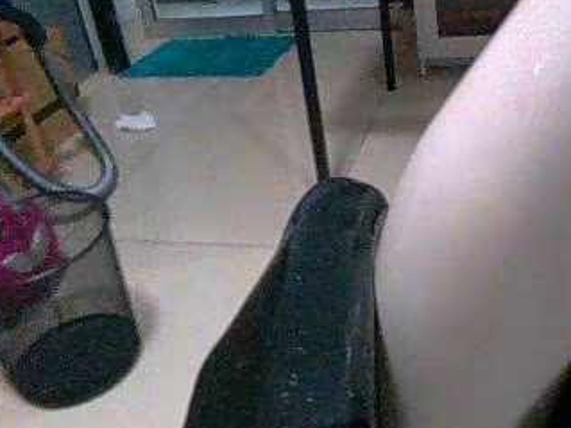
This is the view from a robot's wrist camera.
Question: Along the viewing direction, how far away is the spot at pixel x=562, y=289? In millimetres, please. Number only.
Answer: 59

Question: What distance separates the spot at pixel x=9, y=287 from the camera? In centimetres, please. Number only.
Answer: 102.8

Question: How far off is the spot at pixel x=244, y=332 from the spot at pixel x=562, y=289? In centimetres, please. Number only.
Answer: 2.7

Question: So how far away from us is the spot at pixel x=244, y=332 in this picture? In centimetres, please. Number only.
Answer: 6.5

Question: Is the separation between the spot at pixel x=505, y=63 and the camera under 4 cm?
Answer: No.

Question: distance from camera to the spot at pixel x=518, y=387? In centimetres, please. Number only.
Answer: 6.5

